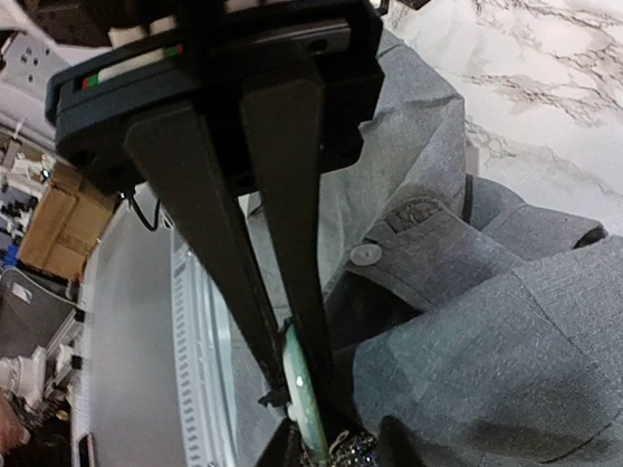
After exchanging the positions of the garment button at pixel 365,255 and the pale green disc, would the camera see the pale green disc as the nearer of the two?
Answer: No.
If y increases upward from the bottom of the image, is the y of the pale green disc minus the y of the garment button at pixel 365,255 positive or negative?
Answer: Negative.
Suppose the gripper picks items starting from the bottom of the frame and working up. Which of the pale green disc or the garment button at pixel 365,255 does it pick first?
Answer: The pale green disc.
